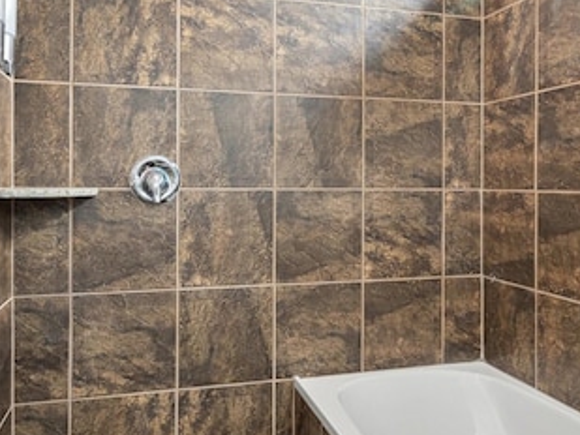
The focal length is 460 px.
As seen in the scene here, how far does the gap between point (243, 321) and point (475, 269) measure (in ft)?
2.89

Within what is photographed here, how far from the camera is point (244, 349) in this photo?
1523 millimetres

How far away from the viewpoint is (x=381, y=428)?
60.4 inches

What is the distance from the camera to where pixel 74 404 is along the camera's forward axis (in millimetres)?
1392

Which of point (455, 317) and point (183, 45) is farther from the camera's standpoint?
point (455, 317)

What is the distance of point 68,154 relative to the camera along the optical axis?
133 centimetres

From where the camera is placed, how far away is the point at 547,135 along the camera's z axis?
4.84ft

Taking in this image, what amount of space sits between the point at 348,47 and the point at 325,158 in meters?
0.39

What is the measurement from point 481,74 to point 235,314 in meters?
1.23

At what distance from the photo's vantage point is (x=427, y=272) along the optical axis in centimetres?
171

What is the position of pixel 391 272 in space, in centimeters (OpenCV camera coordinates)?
(35, 19, 167)

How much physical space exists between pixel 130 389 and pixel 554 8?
175 cm

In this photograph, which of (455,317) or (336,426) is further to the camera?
(455,317)

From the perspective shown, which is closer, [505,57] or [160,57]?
[160,57]

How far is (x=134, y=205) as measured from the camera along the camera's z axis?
4.56 ft

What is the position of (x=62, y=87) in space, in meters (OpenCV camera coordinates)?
(-0.69, -0.39, 1.30)

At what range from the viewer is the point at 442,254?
172cm

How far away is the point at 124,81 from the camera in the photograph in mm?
1350

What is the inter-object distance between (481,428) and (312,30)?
1.42 meters

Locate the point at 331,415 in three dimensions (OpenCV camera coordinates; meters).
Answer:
(0.11, 0.55, 1.35)

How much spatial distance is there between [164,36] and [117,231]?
2.05ft
